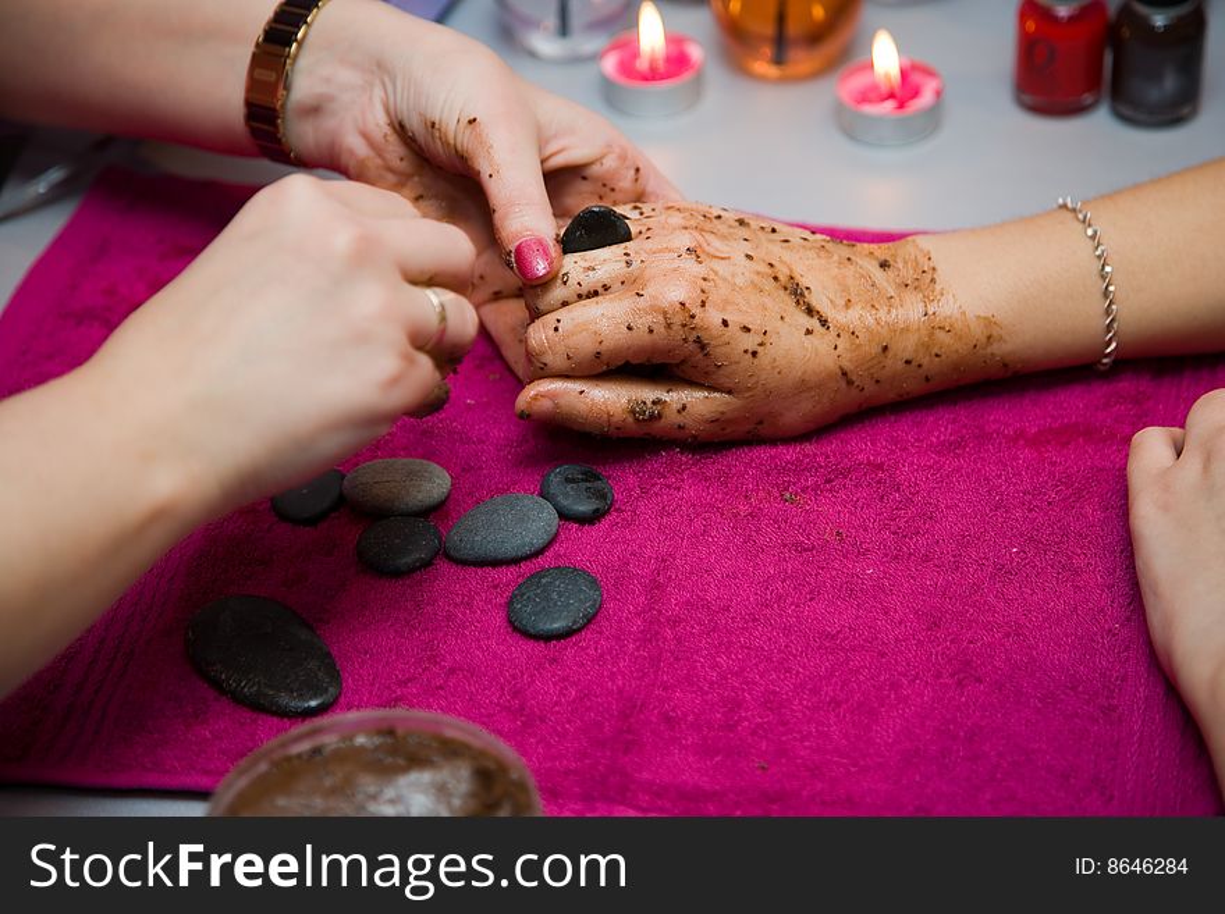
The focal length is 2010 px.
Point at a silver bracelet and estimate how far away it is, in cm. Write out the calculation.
Location: (1104, 280)
Edge pixels: (1079, 201), (1114, 362)
Apparent span = √((1114 - 1079)² + (362 - 201)²) = 165 px
True span ≈ 5.3 cm
Distance = focal length × true span / apparent span = 2010 × 5.3 / 165 = 64.6 cm
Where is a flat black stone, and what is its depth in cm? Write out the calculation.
Location: (263, 657)
Edge pixels: (192, 619), (338, 696)
Apparent span = √((338 - 192)² + (696 - 619)²) = 165 px
True span ≈ 4.7 cm
Distance = focal length × true span / apparent span = 2010 × 4.7 / 165 = 57.3 cm
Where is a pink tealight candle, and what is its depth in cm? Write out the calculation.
Location: (888, 96)
Edge pixels: (838, 81), (938, 111)
Apparent span = √((938 - 838)² + (111 - 81)²) = 104 px
True span ≈ 4.1 cm
Distance = focal length × true span / apparent span = 2010 × 4.1 / 104 = 79.2 cm
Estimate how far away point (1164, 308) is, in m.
0.639
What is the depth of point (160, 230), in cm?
74.8
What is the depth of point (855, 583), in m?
0.586
